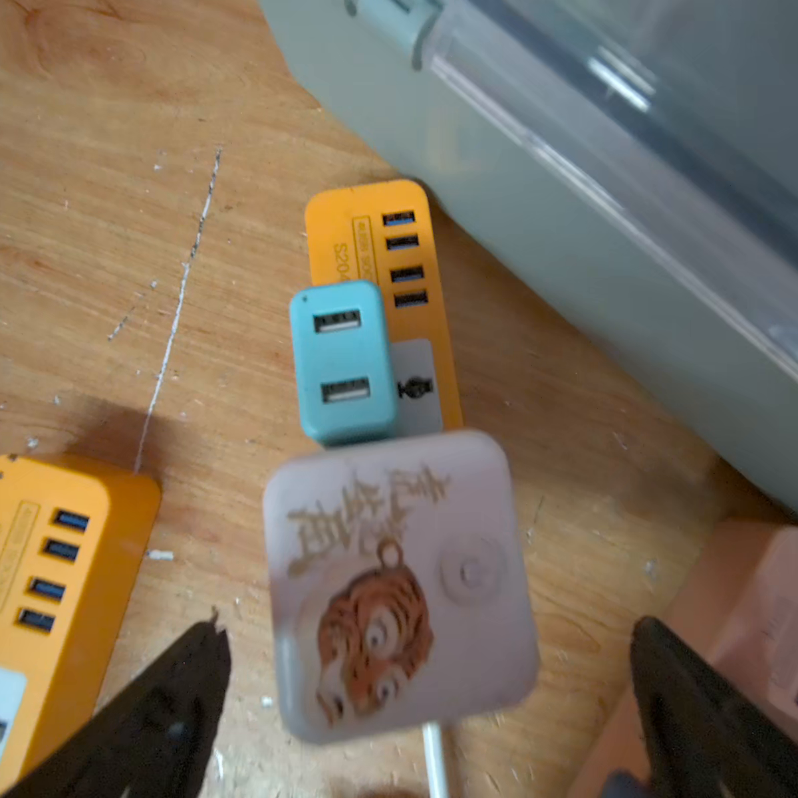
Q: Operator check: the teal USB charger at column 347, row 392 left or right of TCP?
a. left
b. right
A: a
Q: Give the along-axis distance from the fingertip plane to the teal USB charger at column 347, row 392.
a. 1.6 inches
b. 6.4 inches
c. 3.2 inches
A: a
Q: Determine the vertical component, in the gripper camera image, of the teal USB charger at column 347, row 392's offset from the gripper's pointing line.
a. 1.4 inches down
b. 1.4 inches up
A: b
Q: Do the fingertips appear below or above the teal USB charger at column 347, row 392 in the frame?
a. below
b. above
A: a
